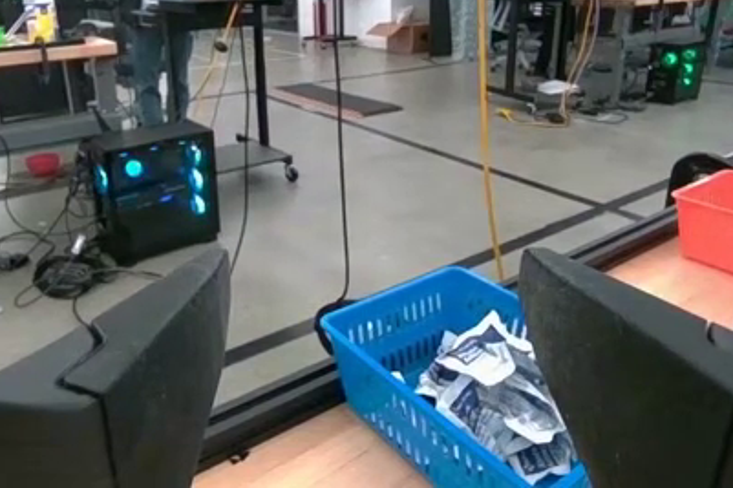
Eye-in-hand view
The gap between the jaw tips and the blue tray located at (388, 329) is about 260 millimetres.
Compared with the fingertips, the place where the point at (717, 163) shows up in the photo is higher.
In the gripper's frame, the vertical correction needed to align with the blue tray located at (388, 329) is 159 millimetres down.
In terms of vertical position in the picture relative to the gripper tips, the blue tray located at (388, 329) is further down.
